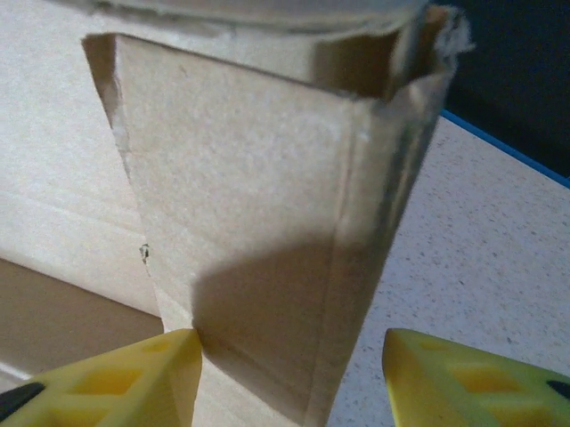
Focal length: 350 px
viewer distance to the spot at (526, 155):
38.0 cm.
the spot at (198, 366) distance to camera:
9.2 cm.
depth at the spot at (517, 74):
32.5 cm.
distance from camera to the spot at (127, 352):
7.7 cm.
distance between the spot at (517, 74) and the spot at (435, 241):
17.8 cm.
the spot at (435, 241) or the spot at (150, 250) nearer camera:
The spot at (150, 250).
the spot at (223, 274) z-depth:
7.8 cm.
